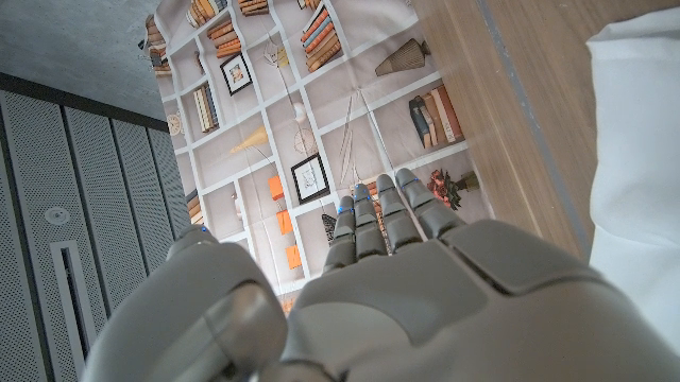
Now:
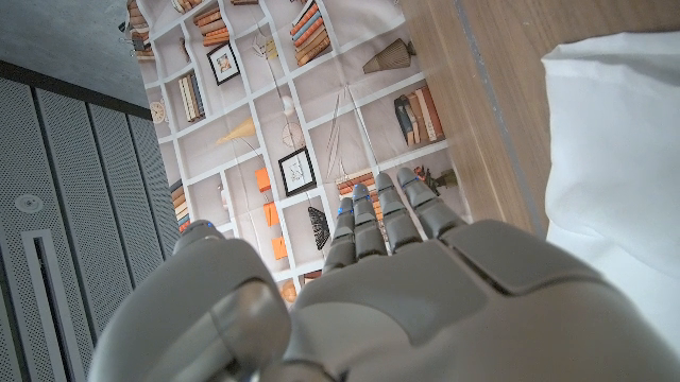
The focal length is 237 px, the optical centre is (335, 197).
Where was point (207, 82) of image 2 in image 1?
[221, 92]
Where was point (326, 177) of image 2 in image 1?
[340, 183]
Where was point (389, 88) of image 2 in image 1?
[403, 89]
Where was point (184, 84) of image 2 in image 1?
[199, 96]
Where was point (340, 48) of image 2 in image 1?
[351, 52]
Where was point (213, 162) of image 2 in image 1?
[227, 172]
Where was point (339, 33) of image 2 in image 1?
[350, 37]
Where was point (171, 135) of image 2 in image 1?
[187, 146]
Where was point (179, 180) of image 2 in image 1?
[194, 190]
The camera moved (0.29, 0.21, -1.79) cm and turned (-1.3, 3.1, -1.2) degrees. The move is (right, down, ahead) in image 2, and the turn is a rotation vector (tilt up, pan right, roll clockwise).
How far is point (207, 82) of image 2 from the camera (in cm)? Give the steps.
Match in image 1: (221, 92)
Lens distortion: small, but non-square pixels can throw off triangulation
Estimated depth: about 77.5 cm
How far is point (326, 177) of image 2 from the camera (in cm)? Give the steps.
Match in image 1: (340, 183)
Lens distortion: small
Without the rotation = (340, 183) rotated by (1.3, -3.1, 1.2) degrees = (328, 178)
Disparity in x = 328 - 326 = 2 px, too small to triangulate
Estimated depth: about 65.3 cm
